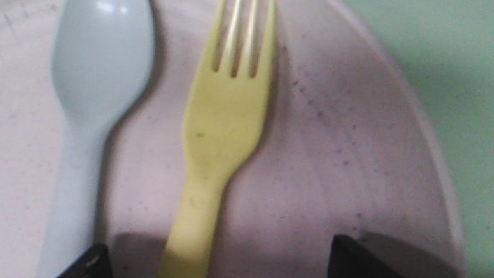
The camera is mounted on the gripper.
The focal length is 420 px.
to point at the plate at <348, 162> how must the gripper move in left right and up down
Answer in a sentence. For the TCP to aim directly at the plate at <348, 162>, the required in-plane correction is 3.8 cm right and 2.3 cm up.
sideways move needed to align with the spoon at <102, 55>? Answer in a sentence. The left/right displacement of the spoon at <102, 55> relative to the tool tip is 3.8 cm left.
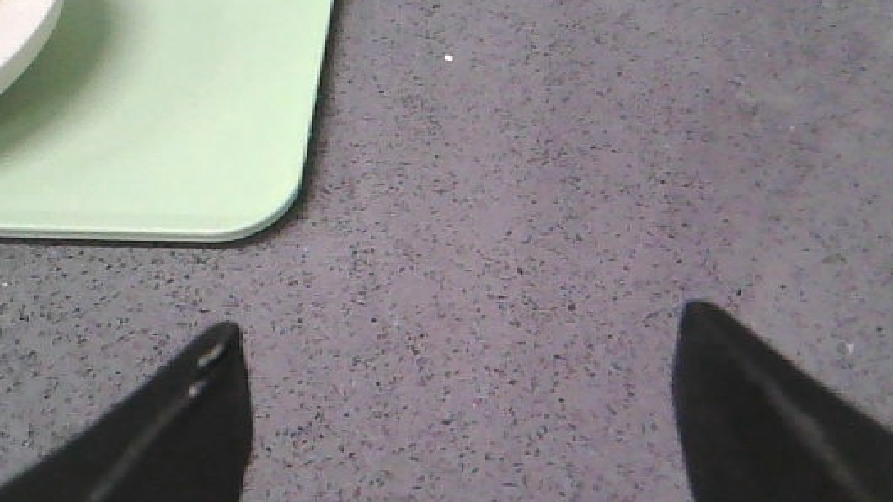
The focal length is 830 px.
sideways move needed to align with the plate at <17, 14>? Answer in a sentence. The left/right displacement of the plate at <17, 14> relative to the tool tip is 24.5 cm left.
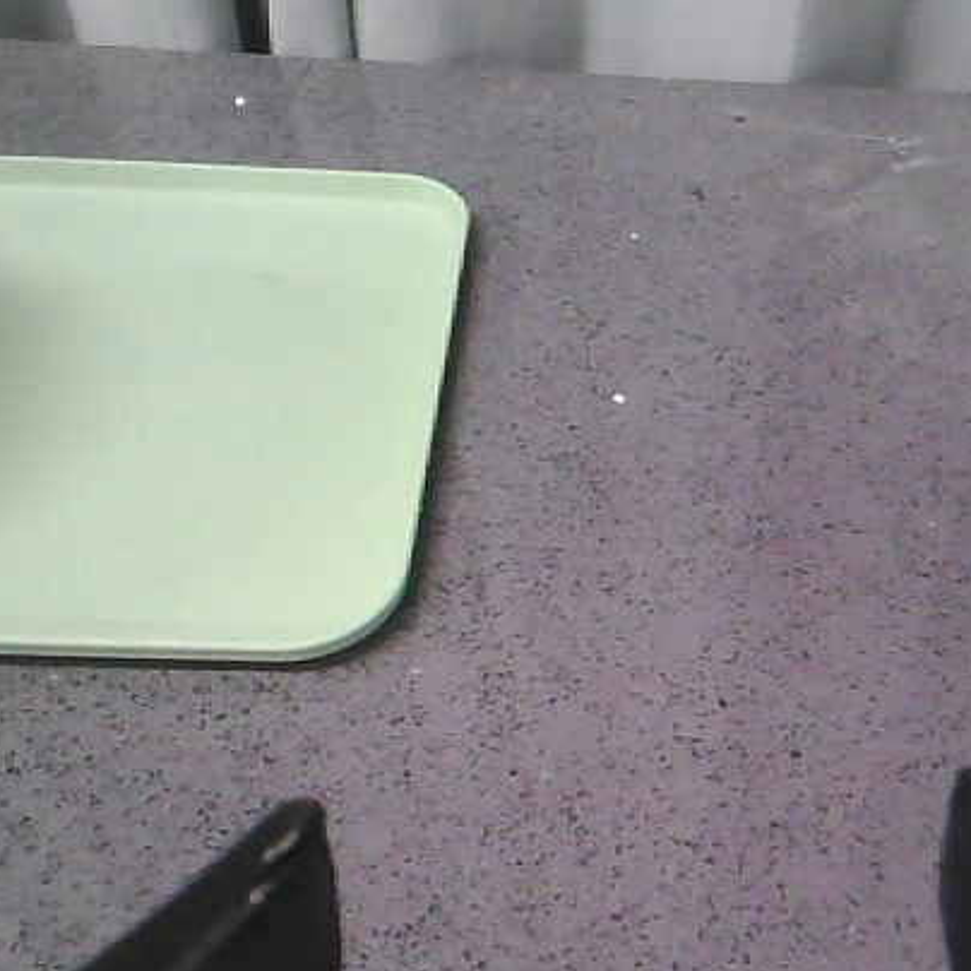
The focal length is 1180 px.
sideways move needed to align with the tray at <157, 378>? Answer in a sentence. The left/right displacement of the tray at <157, 378> relative to the tool tip is 18.2 cm left.
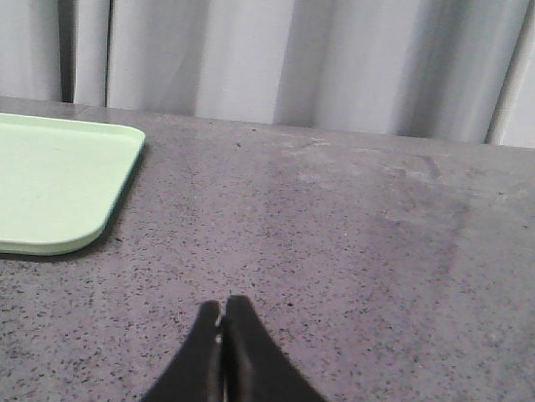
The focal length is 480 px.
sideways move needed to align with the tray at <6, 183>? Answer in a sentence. The left/right displacement of the tray at <6, 183> relative to the tool tip is 17.8 cm left.
